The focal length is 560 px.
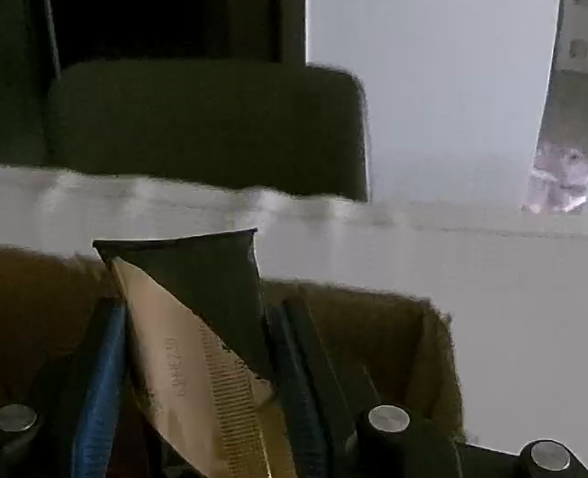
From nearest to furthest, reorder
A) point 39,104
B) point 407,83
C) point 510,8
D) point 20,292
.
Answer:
point 20,292
point 510,8
point 407,83
point 39,104

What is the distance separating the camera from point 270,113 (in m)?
0.574

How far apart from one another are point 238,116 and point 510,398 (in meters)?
0.390

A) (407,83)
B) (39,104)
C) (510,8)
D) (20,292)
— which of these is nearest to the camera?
(20,292)

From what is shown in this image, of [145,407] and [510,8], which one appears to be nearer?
[145,407]

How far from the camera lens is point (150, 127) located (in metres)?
0.587

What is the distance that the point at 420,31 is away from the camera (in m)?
1.179

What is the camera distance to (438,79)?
48.95 inches

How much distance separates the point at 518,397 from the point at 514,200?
116.6cm

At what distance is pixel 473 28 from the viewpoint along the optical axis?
116.1 centimetres

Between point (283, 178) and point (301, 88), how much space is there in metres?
0.097

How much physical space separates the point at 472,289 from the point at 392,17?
0.900 metres

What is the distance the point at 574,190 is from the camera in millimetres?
1551

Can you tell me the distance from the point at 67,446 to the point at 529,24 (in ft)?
4.321

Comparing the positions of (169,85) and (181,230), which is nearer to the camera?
(181,230)

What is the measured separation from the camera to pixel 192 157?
1.935 ft

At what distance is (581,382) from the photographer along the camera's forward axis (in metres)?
0.364

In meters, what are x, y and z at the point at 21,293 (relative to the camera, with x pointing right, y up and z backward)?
(-0.127, -0.028, -0.239)

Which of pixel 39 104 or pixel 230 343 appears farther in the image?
pixel 39 104

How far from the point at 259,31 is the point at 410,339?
1284 mm

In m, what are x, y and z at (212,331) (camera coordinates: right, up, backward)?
(-0.017, -0.020, -0.119)

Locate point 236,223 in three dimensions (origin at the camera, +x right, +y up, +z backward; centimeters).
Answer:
(-5.4, 1.4, -52.2)

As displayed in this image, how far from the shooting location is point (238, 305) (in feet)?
0.405
